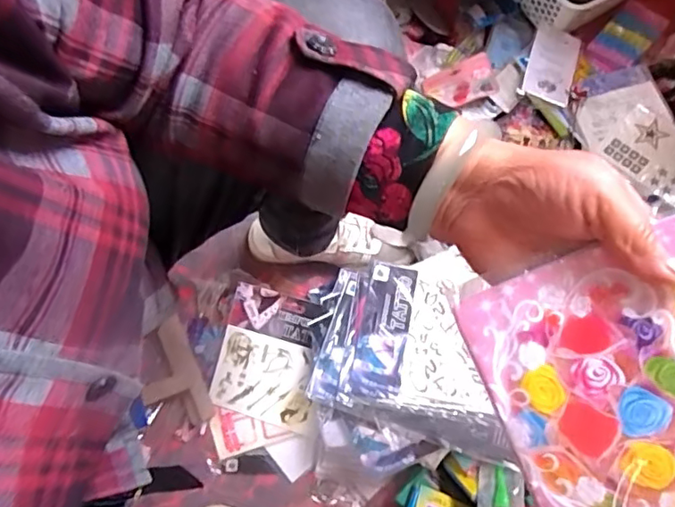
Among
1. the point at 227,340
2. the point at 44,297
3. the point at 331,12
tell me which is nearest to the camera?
the point at 44,297

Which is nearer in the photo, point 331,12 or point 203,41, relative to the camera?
point 203,41

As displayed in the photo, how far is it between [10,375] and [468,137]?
24.1 cm

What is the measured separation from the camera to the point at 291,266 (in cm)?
82.4

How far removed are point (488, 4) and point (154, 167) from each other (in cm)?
73.6

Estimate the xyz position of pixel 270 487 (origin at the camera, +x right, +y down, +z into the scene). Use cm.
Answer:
(-8.9, 31.2, 75.8)

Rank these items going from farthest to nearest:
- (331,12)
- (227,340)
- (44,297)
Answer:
(227,340) > (331,12) > (44,297)

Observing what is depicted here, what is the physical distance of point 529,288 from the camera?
28.4 centimetres

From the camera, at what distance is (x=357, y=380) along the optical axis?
2.290 feet

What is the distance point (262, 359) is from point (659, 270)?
591mm

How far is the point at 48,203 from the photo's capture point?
24.5 cm

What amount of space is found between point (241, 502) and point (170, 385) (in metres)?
0.183

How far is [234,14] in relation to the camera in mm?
320

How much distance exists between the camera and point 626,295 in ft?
0.886

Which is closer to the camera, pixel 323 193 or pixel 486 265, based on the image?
pixel 486 265

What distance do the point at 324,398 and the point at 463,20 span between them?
2.053ft

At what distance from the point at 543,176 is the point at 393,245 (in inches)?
20.29

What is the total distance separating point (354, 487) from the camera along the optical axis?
2.453 feet

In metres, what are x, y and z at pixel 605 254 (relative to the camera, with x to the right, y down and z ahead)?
(0.130, 0.001, 0.275)

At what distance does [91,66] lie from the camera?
0.858 ft

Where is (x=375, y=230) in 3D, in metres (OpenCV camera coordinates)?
(0.052, -0.031, 0.773)

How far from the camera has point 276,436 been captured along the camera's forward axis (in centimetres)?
76.1
